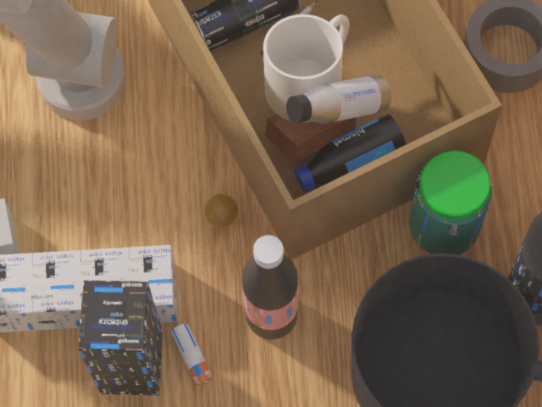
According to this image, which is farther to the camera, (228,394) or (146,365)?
(228,394)

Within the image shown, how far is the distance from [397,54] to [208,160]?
0.266 m

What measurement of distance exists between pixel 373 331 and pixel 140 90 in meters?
0.412

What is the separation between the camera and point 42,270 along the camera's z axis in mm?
1750

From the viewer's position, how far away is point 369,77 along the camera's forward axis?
1764mm

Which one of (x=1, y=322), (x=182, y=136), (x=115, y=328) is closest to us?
(x=115, y=328)

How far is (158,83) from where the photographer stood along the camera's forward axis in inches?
75.00

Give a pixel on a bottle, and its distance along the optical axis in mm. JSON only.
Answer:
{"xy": [270, 290], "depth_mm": 1642}

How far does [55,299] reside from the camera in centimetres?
173.7

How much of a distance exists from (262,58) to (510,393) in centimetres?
50.3

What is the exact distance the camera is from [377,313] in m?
1.795

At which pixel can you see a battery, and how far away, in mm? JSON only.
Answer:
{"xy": [191, 354], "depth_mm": 1764}

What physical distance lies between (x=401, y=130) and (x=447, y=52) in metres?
0.139

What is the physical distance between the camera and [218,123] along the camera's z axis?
1863 millimetres

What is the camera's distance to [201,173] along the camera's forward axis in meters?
1.863

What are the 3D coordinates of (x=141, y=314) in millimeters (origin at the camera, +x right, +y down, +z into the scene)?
(-133, 113, 1603)

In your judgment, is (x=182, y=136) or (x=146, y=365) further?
(x=182, y=136)

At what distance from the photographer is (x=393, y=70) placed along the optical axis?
6.243 feet

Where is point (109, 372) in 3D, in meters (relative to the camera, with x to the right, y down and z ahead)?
(-0.173, 0.181, 1.676)
